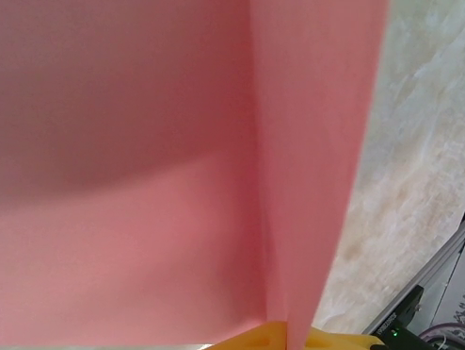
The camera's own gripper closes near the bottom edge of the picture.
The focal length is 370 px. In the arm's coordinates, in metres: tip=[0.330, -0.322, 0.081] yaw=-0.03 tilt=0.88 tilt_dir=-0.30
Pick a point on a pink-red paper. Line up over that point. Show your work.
Pink-red paper: pixel (131, 164)
Where the gripper would land: (146, 230)
Offset right in the picture ≈ 0.001 m
Offset up in the picture ≈ 0.025 m
Picture right, in the arm's axes = (cos(yaw), sin(yaw)) = (cos(-0.03), sin(-0.03)) = (1.000, -0.030)
Picture up, in the arm's axes = (-sin(yaw), cos(yaw)) = (0.030, 1.000)
Move = offset right × picture right + offset up × picture up = 0.001 × (1.000, -0.030) + 0.025 × (0.030, 1.000) = (0.002, 0.025) m
New position = tip + move = (0.330, -0.322) + (0.002, 0.025) = (0.332, -0.297) m
Length of the move = √(0.002² + 0.025²) = 0.025 m
Lined up to begin with (within 0.02 m)? 0.025 ≥ 0.02, so no
